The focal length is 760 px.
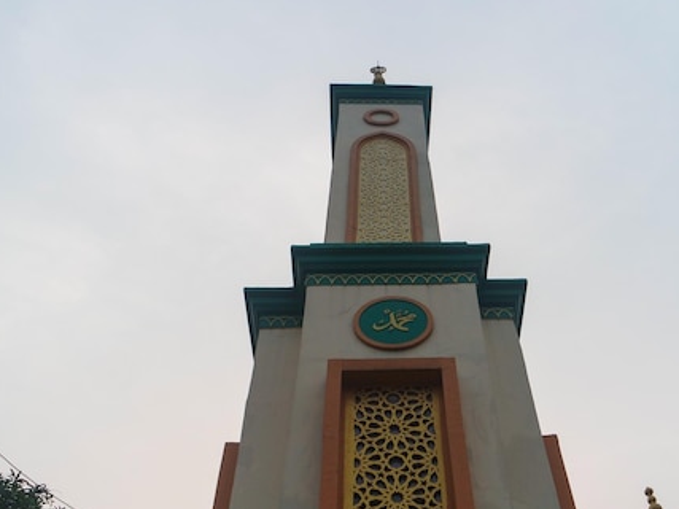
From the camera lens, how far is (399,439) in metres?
5.41

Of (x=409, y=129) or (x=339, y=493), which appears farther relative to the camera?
(x=409, y=129)

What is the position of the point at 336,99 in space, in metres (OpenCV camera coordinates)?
(-0.04, -2.01, 9.97)

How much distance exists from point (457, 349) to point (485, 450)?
93cm

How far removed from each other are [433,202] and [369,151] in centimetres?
128

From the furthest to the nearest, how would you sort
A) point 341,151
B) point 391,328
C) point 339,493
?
point 341,151 → point 391,328 → point 339,493

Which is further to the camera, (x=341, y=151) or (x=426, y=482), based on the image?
(x=341, y=151)

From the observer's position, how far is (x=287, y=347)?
21.8ft

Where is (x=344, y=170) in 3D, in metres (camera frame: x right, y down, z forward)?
(0.06, -0.93, 8.59)

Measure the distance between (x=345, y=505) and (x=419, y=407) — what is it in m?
1.04

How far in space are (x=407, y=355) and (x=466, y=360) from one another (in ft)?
1.50

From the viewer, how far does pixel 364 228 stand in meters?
7.77

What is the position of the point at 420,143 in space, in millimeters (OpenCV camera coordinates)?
(963, -1307, 9047)

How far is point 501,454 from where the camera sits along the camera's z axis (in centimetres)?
541

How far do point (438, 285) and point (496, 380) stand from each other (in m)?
0.97

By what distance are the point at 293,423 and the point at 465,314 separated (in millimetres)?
1712

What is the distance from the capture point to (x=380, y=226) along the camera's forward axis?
780 centimetres

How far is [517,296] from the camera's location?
6837mm

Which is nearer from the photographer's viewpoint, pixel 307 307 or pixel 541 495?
pixel 541 495

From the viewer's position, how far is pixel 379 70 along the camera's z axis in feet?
35.0

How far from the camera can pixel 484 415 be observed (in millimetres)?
5505

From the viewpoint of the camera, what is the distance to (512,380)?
20.2ft

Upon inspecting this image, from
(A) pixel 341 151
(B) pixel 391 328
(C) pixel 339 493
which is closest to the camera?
(C) pixel 339 493
